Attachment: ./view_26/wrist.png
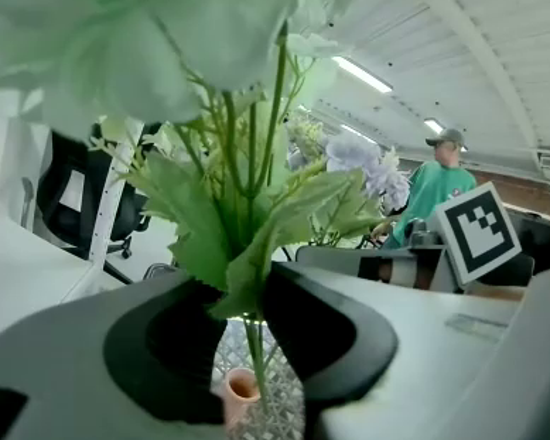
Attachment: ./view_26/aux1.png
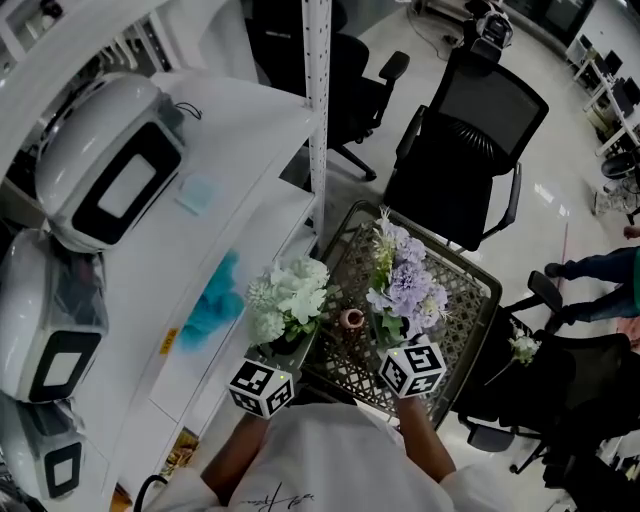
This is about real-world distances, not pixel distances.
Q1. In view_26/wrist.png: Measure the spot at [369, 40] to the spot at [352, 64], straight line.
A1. Going straight from the spot at [369, 40] to the spot at [352, 64] covers 0.45m.

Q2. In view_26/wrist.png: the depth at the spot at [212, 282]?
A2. By my estimate, the spot at [212, 282] is 0.09m from the camera.

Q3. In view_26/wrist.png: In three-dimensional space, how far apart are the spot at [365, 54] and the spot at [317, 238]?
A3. The 3D distance between the spot at [365, 54] and the spot at [317, 238] comes to 3.26m.

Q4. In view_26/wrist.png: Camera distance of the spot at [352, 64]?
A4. Measured from the camera, the spot at [352, 64] is 2.06m away.

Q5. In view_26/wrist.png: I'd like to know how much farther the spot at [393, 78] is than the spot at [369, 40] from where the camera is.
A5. Depth-wise, the spot at [393, 78] exceeds the spot at [369, 40] by 0.64m.

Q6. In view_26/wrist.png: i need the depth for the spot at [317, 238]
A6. The image puts the spot at [317, 238] at a depth of 0.23m.

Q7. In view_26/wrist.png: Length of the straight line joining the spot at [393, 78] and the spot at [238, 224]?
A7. The straight-line distance between the spot at [393, 78] and the spot at [238, 224] is 3.73m.

